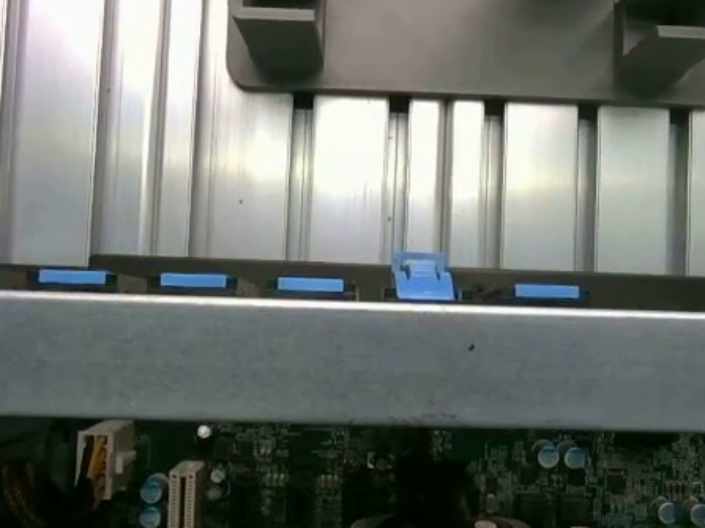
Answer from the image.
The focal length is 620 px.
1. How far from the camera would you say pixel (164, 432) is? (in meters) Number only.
0.233
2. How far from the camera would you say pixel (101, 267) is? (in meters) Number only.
0.247
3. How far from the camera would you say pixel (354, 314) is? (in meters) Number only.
0.084
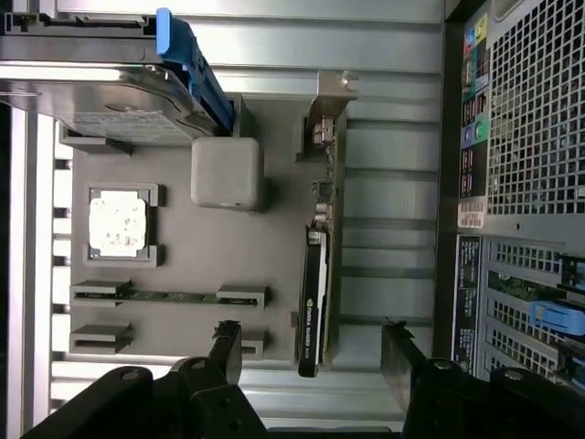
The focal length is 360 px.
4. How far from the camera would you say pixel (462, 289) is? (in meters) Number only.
0.274
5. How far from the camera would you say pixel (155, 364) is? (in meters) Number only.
0.298
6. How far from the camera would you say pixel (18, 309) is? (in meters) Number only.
0.296
